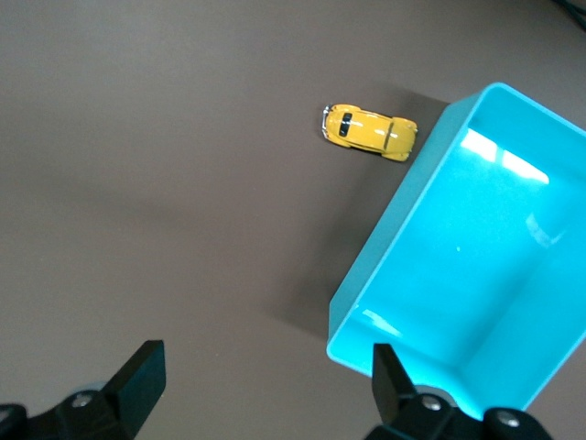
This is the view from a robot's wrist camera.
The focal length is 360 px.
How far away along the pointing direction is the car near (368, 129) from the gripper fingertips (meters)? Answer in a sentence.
Depth-wise, along the approach, the car near (368, 129) lies in front of the fingers by 0.244 m.
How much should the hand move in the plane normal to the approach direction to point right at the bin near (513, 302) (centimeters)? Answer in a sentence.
The alignment correction needed for the bin near (513, 302) in the gripper's own frame is 30.8 cm right and 8.6 cm down.
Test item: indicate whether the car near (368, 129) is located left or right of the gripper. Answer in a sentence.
Aligning the TCP with the car near (368, 129) requires a shift to the right.
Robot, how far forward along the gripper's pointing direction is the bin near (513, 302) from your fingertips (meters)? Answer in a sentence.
The gripper's remaining advance to be level with the bin near (513, 302) is 0.300 m.
